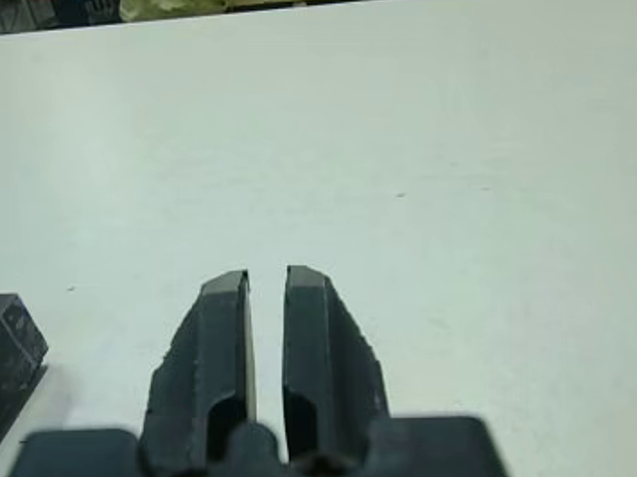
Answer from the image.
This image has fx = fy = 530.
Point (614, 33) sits 16.7 in from the camera.
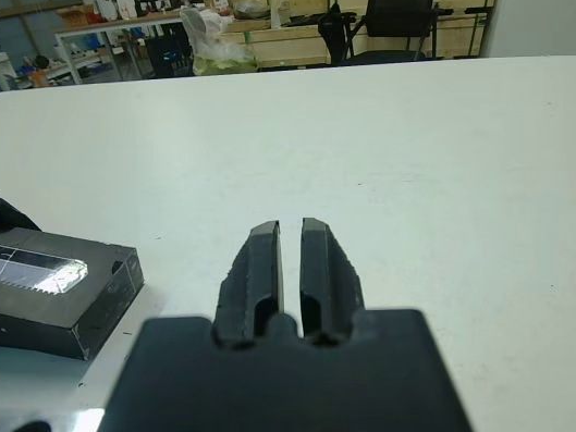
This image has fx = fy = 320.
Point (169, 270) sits 7.7 in from the camera.
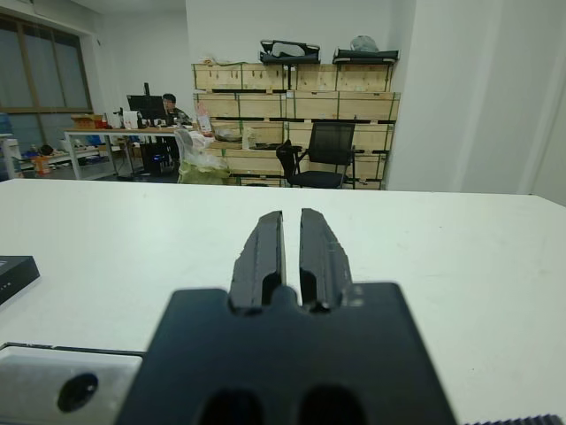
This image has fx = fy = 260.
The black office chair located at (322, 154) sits 93.6 in from the camera.
